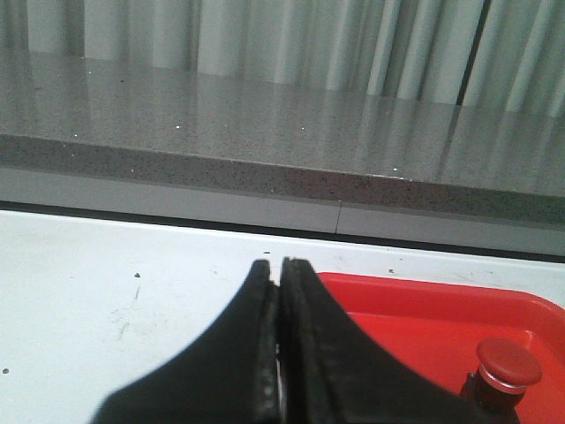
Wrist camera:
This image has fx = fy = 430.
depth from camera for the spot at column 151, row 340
Approximately 36.1 centimeters.
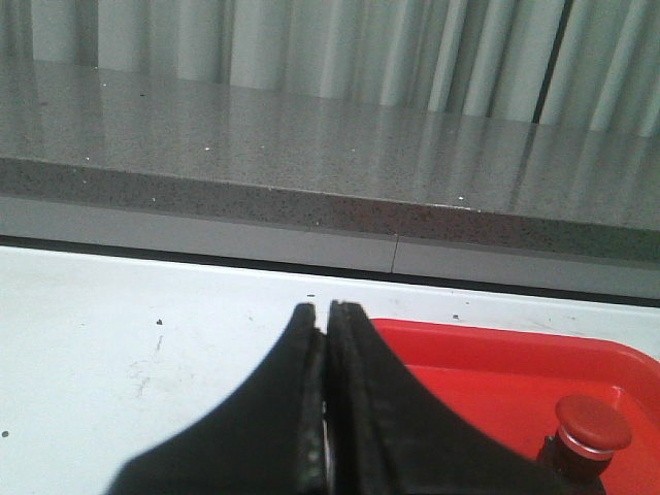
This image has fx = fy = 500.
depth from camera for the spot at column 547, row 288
Approximately 58.1 centimeters.
